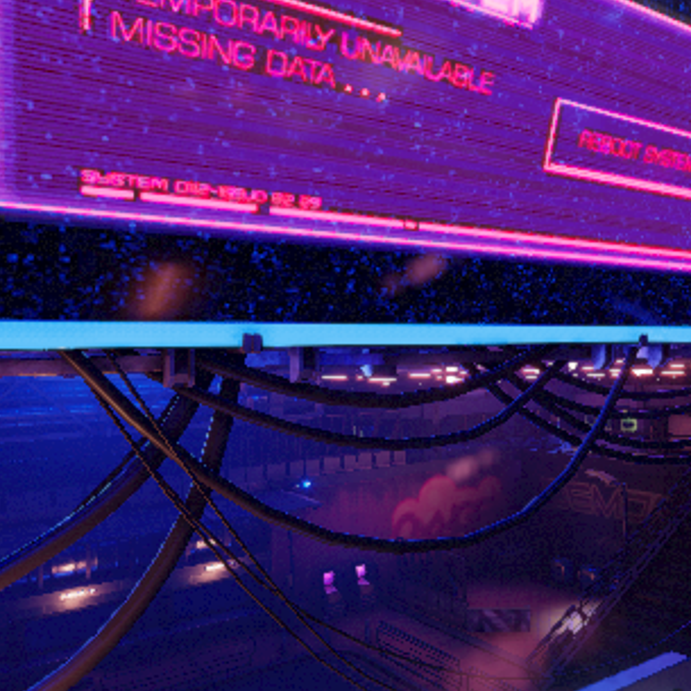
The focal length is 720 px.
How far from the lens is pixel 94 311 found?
5.45 m

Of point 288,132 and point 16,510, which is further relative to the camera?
point 16,510

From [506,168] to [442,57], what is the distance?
120 cm

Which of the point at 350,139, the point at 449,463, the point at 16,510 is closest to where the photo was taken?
the point at 350,139

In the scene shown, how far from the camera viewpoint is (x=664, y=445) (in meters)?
10.6

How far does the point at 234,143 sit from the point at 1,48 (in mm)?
1504

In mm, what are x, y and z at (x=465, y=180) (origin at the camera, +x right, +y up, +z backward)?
(1135, 1498, -6628)

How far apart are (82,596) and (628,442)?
73.9 ft

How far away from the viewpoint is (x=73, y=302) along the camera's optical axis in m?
5.37

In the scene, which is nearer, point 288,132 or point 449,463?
point 288,132

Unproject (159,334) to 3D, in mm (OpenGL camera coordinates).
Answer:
(-1346, 65, -5710)

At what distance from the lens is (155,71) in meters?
5.22

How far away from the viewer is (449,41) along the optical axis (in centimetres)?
618

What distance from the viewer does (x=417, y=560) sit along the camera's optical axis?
1321 inches

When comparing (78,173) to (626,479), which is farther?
(626,479)

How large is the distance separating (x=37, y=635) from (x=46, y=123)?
86.3ft

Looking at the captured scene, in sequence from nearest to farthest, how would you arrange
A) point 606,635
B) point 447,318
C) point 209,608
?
point 447,318 → point 606,635 → point 209,608

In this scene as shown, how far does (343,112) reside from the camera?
591 centimetres

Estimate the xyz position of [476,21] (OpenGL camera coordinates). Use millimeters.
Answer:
(1162, 2754, -6254)

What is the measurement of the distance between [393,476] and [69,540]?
2757 centimetres

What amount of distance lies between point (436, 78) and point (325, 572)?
27.2 metres

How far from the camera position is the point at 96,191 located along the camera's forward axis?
207 inches

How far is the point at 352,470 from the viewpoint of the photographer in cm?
3226
